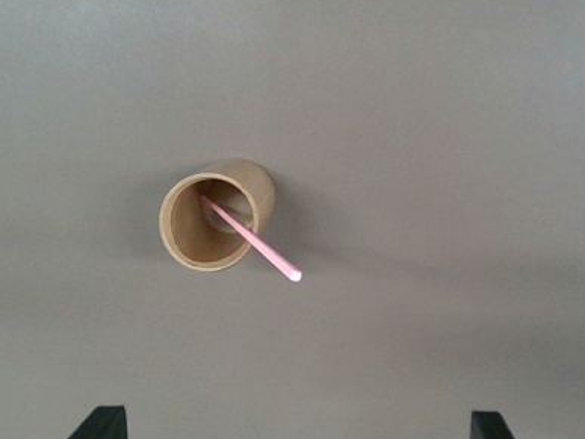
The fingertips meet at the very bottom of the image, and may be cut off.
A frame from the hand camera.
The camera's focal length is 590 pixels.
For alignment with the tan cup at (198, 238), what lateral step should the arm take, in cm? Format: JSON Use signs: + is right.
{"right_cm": -11.8}
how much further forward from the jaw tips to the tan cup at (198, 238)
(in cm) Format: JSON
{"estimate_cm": 37.7}
